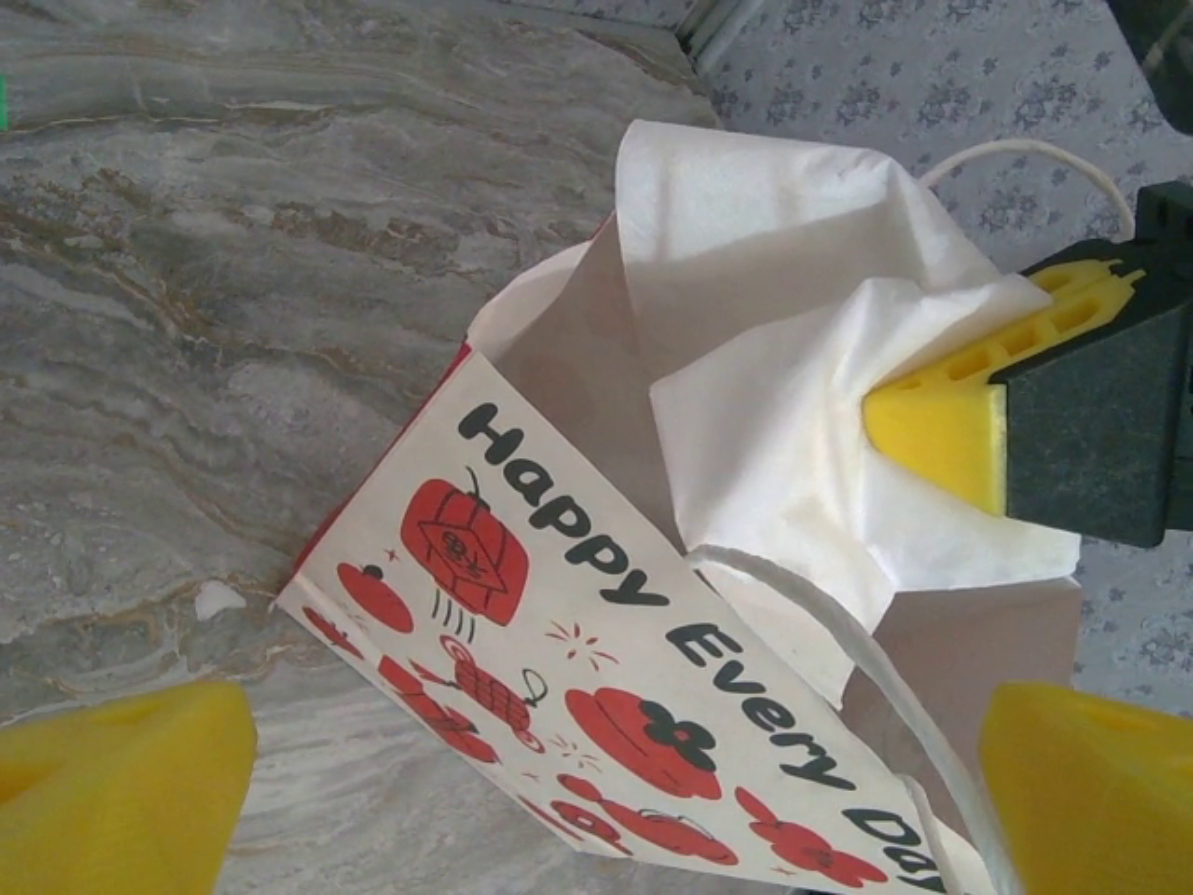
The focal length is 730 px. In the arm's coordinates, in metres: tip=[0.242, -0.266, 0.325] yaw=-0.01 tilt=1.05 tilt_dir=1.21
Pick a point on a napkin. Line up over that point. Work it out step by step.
Napkin: at (783, 357)
Where the gripper would land: (257, 812)
Offset right in the image ≈ 0.061 m
Offset up in the image ≈ 0.094 m
Image right, in the arm's axes = (cos(yaw), sin(yaw)) = (cos(-0.01), sin(-0.01)) = (1.000, -0.010)
Image up, in the arm's axes = (-sin(yaw), cos(yaw)) = (0.010, 1.000)
Move = offset right × image right + offset up × image up = 0.061 × (1.000, -0.010) + 0.094 × (0.010, 1.000) = (0.062, 0.093) m
New position = tip + move = (0.242, -0.266) + (0.062, 0.093) = (0.304, -0.173) m
Distance to move = √(0.062² + 0.093²) = 0.112 m
Lined up before the move (within 0.02 m)? 0.112 ≥ 0.02, so no
